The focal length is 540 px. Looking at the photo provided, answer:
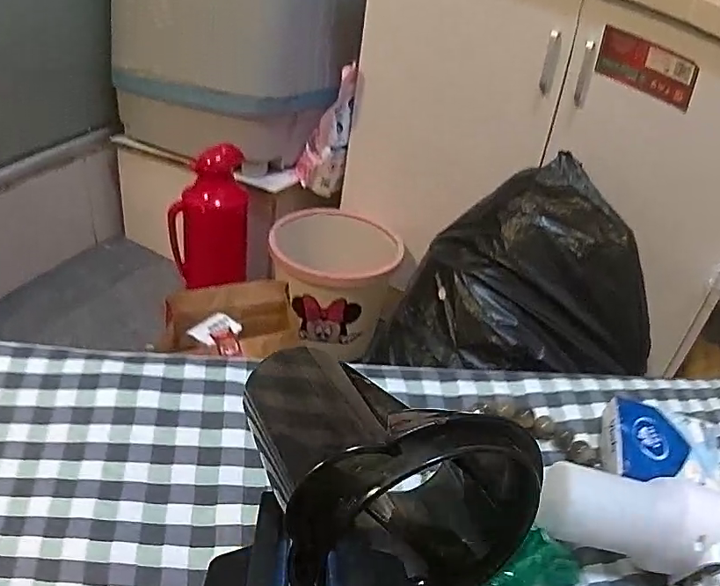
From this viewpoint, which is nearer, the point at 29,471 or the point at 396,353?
the point at 29,471

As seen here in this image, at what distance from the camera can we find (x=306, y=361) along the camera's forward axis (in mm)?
129

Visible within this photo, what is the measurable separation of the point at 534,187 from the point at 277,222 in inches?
19.36

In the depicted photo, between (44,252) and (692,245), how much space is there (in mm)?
1302

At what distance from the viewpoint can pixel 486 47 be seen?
77.3 centimetres

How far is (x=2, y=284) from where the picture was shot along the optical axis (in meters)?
1.04

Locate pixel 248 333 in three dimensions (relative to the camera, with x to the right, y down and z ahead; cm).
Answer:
(-14.6, 5.2, 70.0)

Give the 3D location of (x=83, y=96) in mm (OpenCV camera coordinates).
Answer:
(-600, -466, 1056)

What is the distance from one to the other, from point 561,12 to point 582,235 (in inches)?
13.13

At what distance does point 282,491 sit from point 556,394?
0.758 ft

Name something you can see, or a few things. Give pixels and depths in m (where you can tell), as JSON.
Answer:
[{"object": "red flask", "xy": [212, 217], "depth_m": 0.899}, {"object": "cream cabinet", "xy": [577, 59], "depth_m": 0.710}, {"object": "black rubbish bag", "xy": [524, 270], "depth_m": 0.759}, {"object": "pink bin", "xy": [335, 270]}]

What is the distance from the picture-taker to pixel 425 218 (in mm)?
973

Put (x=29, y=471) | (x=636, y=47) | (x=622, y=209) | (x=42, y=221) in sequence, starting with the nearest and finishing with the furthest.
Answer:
1. (x=29, y=471)
2. (x=636, y=47)
3. (x=622, y=209)
4. (x=42, y=221)

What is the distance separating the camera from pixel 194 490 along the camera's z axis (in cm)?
20.3

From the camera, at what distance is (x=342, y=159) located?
1.00m

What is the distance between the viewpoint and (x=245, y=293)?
2.517 feet

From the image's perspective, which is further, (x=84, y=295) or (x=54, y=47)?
(x=84, y=295)

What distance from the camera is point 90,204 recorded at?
3.882 ft
